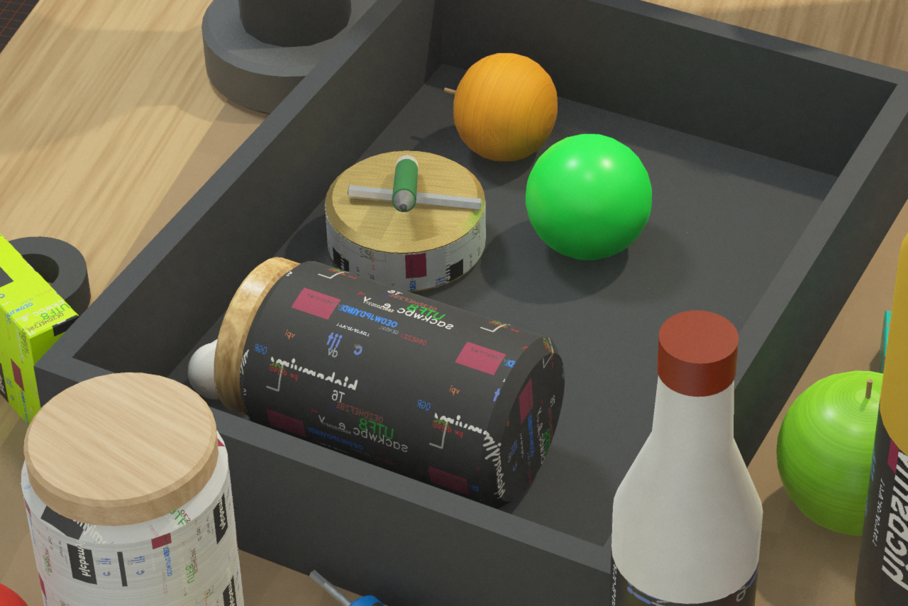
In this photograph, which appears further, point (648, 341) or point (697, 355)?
point (648, 341)

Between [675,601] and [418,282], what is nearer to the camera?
[675,601]

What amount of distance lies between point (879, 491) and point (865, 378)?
13.1 centimetres

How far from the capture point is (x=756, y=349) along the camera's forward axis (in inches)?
45.43

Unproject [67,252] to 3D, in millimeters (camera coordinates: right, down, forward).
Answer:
(-205, -26, 1306)

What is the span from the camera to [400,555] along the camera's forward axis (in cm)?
111.0

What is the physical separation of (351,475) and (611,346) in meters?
0.217

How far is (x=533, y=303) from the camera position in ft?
4.235

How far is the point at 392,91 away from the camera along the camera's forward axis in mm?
1401

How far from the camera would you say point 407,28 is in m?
1.394

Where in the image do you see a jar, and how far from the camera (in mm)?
(130, 497), 997 mm

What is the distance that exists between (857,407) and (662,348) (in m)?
0.232

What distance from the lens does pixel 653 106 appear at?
1.398 m

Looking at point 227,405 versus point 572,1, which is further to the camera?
point 572,1

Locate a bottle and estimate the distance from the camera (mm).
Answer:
(689,482), 954 mm

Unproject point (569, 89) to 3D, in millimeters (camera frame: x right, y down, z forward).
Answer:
(66, -123, 1420)

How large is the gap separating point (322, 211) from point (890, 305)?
1.021 ft

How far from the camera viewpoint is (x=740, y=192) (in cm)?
135.7

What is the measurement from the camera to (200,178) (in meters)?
1.381
